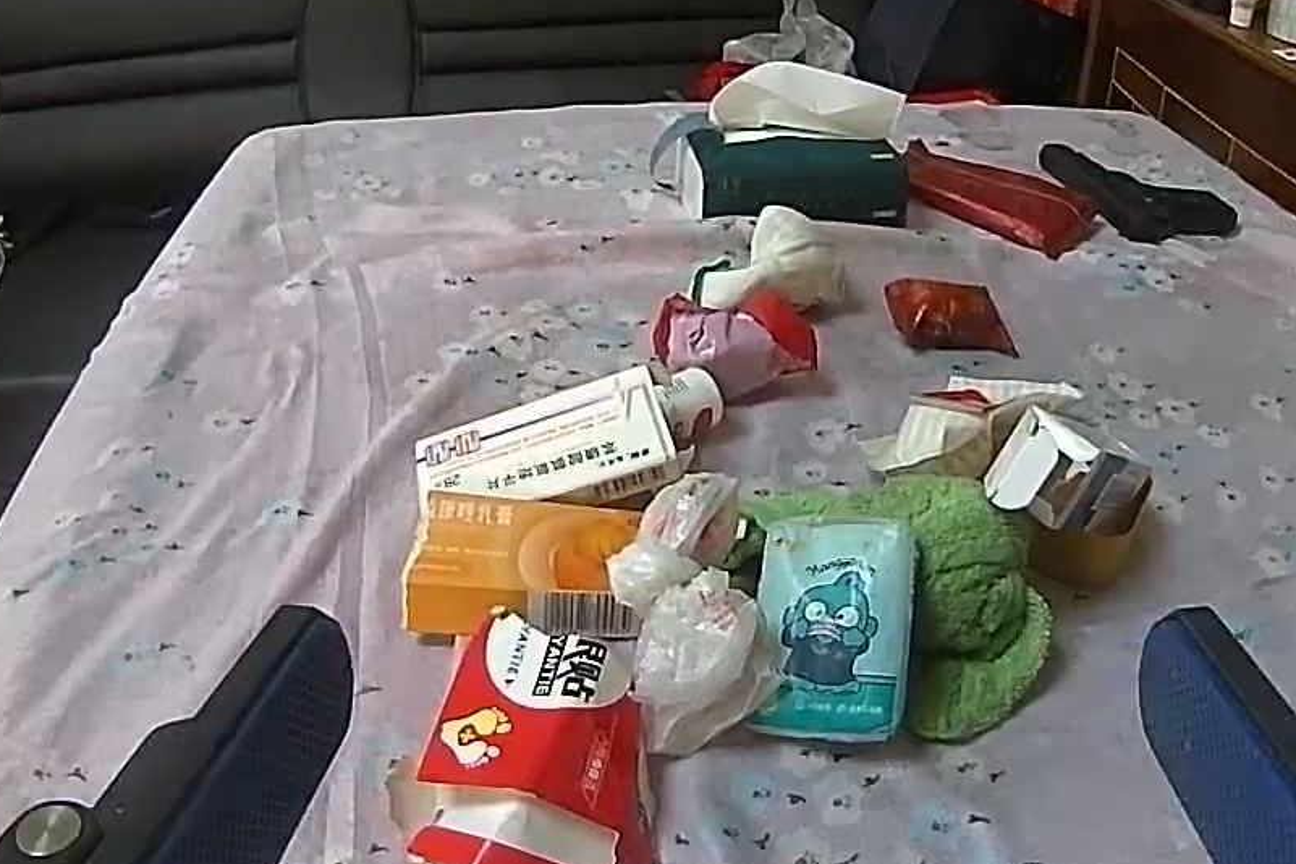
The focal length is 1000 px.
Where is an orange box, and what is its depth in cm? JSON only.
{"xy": [479, 554], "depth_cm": 36.1}
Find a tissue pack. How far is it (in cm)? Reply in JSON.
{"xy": [838, 583], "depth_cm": 33.4}
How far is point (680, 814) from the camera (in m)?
0.30
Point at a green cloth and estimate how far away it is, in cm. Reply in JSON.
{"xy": [982, 626], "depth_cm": 34.8}
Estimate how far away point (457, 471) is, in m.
0.41
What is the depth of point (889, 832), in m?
0.30
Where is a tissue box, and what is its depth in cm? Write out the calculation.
Pixel: (732, 173)
Endpoints: (679, 171), (904, 179)
Size in the image = sqrt((904 - 679)^2 + (179 - 171)^2) = 225 px
True size: about 15.4 cm
Distance = focal length * true size / size in the image = 1000 * 15.4 / 225 = 68.4 cm
